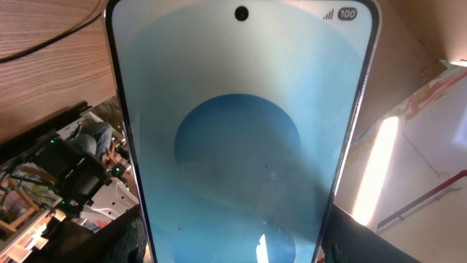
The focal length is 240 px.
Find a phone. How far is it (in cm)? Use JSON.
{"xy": [241, 71], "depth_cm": 6.5}
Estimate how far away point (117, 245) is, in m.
0.070
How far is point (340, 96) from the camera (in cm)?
6.8
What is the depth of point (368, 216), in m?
2.163
